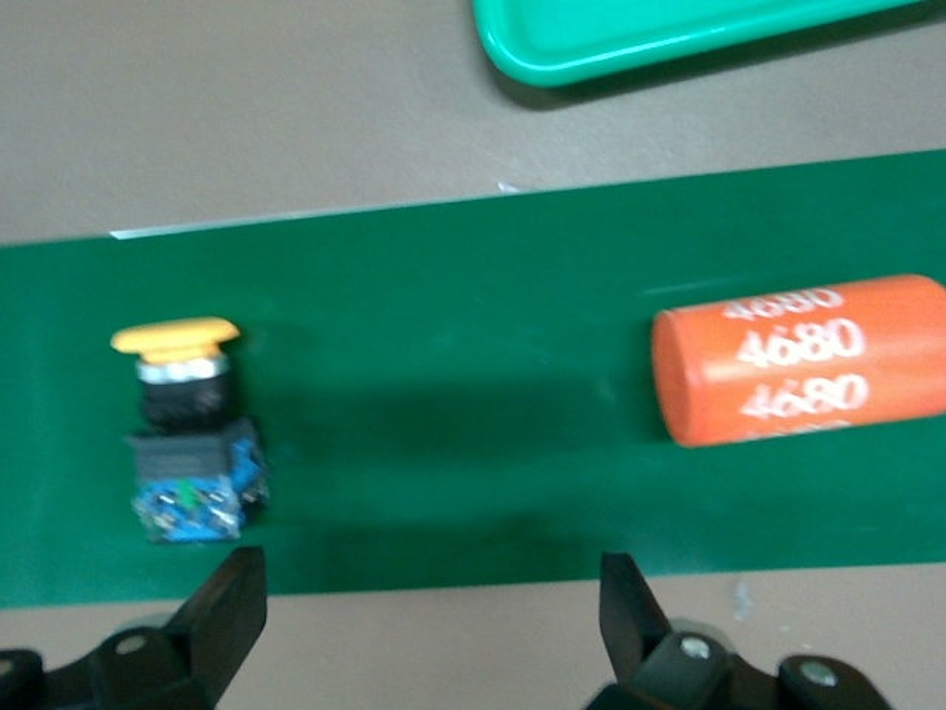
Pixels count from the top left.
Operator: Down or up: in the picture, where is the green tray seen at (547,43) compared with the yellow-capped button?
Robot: up
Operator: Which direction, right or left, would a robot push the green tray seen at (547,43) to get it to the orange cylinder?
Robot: right
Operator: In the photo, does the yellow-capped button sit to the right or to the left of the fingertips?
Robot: left
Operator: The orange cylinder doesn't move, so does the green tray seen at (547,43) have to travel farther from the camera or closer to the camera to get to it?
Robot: closer
